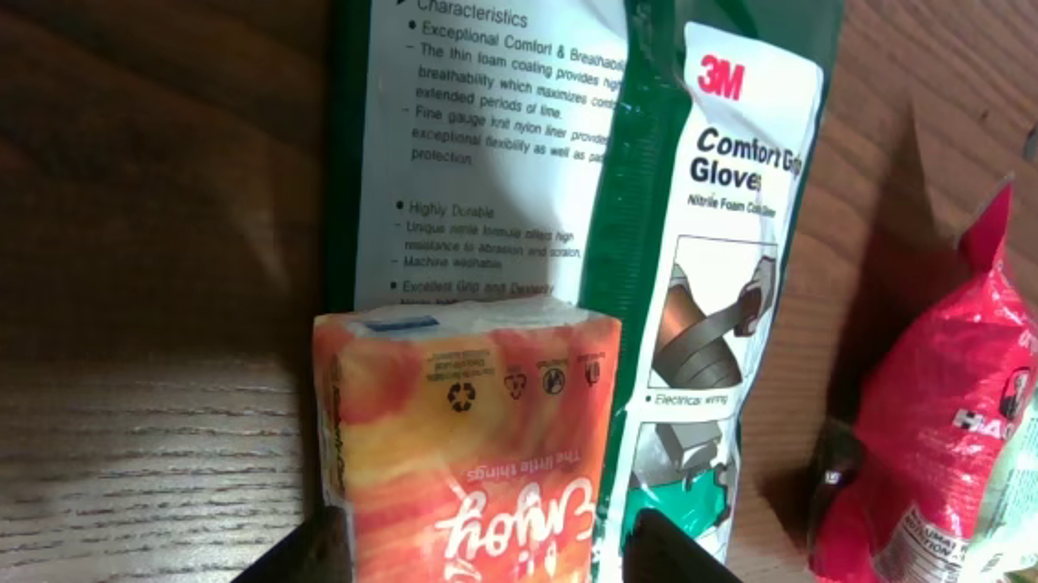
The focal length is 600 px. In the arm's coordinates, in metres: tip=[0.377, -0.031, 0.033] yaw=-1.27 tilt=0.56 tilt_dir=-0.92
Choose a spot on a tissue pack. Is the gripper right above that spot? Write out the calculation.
Tissue pack: at (464, 495)
Going straight down, the gripper lands at: (477, 541)
Error right in the picture ~ -0.001 m
Error up in the picture ~ 0.009 m
Picture right, in the arm's axes = (cos(yaw), sin(yaw)) = (cos(-1.27), sin(-1.27)) = (0.296, -0.955)
Picture up, in the arm's axes = (-sin(yaw), cos(yaw)) = (0.955, 0.296)
Move = error right * picture right + error up * picture up = -0.001 * (0.296, -0.955) + 0.009 * (0.955, 0.296) = (0.008, 0.004) m
Goal = tip + move = (0.377, -0.031) + (0.008, 0.004) = (0.385, -0.027) m
Length of the move = sqrt(0.008**2 + 0.004**2) = 0.009 m
Lined up (within 0.02 m)? 0.009 < 0.02, so yes
